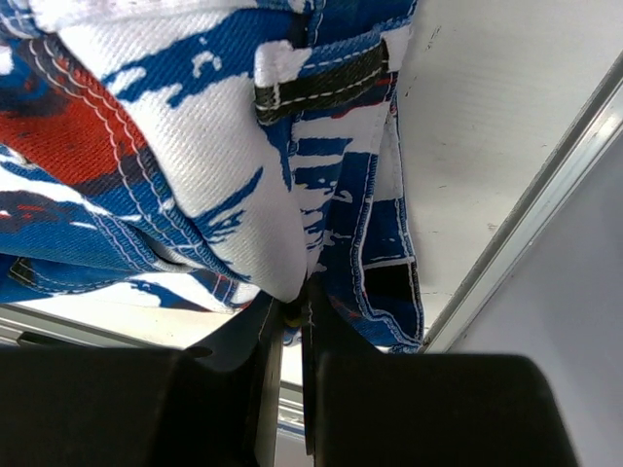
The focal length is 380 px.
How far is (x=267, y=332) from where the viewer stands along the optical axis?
0.10 metres

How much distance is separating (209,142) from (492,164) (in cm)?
11.0

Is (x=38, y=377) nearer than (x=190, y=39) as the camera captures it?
Yes

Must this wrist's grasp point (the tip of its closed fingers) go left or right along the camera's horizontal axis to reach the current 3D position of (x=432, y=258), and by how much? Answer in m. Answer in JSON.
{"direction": "right", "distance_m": 0.063}

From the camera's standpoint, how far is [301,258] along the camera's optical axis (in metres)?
0.11

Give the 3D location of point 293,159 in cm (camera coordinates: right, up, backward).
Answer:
(-0.5, 2.1, -10.0)

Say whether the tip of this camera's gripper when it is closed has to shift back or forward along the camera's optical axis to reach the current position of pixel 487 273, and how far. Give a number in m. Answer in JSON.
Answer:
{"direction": "forward", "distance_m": 0.040}

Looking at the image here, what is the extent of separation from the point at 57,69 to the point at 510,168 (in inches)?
5.47

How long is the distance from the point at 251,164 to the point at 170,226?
0.92 inches

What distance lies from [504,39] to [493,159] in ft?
0.14

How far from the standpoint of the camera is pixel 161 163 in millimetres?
73

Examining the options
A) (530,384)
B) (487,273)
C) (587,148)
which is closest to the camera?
(530,384)

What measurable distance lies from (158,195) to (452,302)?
0.549ft

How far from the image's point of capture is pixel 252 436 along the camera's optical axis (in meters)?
0.08

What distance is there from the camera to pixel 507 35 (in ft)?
0.36

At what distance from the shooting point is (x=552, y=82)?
11.6 centimetres

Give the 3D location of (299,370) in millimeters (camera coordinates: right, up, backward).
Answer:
(-10, -100, -290)

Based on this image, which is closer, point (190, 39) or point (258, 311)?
point (190, 39)

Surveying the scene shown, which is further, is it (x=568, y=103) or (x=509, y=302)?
(x=509, y=302)

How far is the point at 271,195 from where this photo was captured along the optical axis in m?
0.09

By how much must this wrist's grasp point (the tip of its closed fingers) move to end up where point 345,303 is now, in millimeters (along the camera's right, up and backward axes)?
(19, -9, -1)

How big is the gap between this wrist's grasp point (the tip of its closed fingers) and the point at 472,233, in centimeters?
8.0

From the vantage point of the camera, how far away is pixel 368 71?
82mm

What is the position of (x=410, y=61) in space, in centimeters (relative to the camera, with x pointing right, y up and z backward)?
(3.1, 5.7, -12.1)

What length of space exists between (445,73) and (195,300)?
0.15 meters

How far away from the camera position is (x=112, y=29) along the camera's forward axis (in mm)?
61

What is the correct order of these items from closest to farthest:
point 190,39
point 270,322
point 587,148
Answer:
point 190,39
point 270,322
point 587,148
